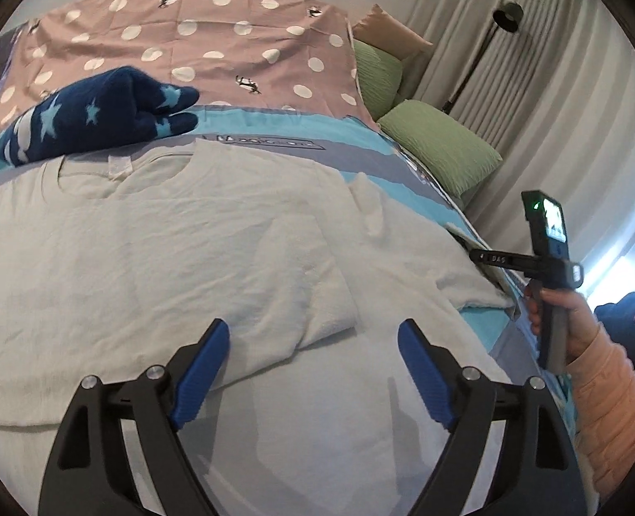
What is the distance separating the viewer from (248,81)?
0.61 m

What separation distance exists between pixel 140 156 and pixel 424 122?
1066mm

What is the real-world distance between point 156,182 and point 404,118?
43.45 inches

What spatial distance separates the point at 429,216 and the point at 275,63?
742 millimetres

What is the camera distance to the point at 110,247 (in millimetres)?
117

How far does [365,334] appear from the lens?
141mm

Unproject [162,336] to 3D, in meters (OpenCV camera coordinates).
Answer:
(-0.073, 0.037, 0.101)

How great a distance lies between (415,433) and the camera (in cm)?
10.6

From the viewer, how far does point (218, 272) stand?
0.447 ft

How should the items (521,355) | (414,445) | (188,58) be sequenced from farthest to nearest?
(188,58), (521,355), (414,445)

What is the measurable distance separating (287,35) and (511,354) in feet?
3.52

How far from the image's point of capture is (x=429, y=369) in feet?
0.26

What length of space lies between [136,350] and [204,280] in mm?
54

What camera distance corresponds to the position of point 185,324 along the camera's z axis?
0.359 feet

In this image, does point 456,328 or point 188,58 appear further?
point 188,58

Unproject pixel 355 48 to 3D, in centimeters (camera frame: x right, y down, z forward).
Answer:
(17.3, -92.8, 84.5)

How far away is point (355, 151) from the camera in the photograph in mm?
416

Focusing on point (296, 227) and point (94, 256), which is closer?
point (94, 256)

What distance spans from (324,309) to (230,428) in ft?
0.27

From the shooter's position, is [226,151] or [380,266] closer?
[380,266]

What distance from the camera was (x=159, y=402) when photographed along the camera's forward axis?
0.184ft

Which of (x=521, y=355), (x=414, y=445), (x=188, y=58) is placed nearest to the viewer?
(x=414, y=445)

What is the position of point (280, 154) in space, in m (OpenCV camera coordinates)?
(-0.039, -0.110, 0.255)
